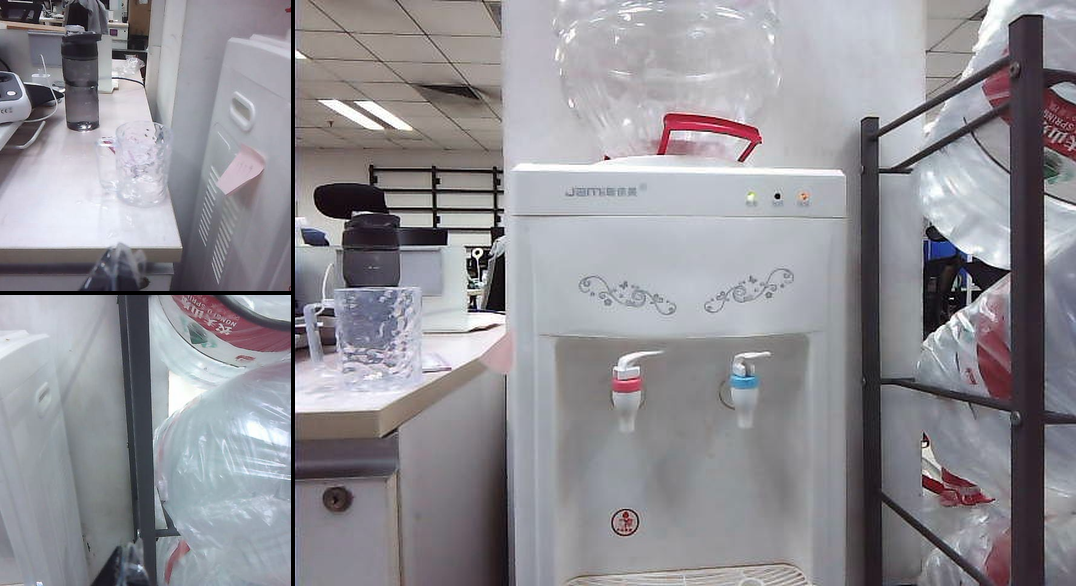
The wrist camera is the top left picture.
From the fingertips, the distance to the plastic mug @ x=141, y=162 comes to 25 cm.
